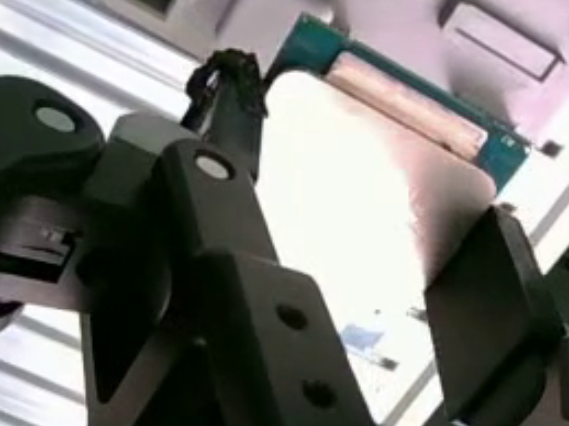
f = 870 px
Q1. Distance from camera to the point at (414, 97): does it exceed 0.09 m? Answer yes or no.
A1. Yes

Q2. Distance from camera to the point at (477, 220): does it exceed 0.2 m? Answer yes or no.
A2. No

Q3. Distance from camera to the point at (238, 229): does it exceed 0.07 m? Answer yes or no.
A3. Yes

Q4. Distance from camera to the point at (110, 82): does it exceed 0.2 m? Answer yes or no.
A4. Yes

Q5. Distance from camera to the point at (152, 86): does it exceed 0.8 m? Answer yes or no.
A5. No

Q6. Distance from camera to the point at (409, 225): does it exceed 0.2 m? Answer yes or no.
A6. No

